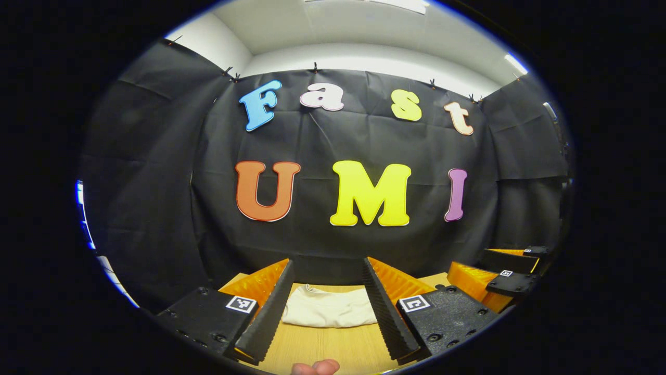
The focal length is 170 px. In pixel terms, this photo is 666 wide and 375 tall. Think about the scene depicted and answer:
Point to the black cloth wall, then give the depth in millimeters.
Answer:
(333, 245), 635 millimeters

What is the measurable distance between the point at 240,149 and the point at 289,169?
0.900ft

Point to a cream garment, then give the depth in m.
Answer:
[329,307], 0.507 m

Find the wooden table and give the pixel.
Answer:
[322,346]

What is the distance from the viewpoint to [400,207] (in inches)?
25.28

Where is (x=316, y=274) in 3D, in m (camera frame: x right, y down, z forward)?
(-0.068, 0.399, 0.626)

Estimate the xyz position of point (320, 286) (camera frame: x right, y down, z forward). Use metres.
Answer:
(-0.052, 0.471, 0.625)

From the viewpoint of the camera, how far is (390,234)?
64.1cm

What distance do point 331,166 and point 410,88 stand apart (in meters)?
0.695

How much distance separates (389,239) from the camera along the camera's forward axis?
0.639 meters

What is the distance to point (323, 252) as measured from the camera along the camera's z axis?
0.633 metres

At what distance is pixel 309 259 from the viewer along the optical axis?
63.0 centimetres

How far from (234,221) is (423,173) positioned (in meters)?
0.867

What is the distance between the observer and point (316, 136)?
665mm

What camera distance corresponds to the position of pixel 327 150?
0.660m

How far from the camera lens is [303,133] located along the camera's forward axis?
66.7 centimetres

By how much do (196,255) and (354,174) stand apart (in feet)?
3.030
